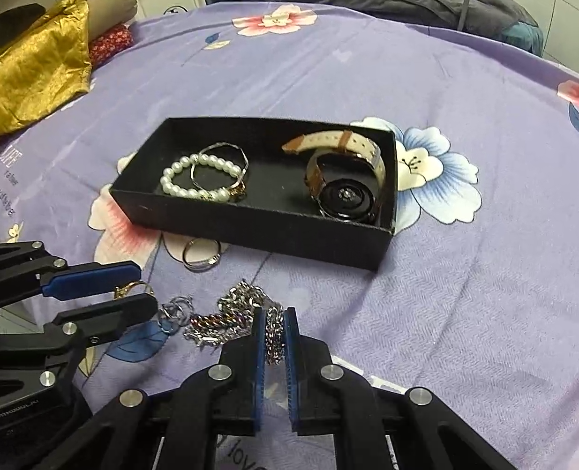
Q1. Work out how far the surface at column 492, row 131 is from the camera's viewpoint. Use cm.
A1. Estimated at 23.5 cm.

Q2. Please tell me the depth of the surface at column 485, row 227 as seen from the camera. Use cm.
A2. About 18.0 cm.

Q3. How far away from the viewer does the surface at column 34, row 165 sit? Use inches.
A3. Looks like 11.9 in.

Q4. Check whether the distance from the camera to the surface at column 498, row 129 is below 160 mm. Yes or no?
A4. no

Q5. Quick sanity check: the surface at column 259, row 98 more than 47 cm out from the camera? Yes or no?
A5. no

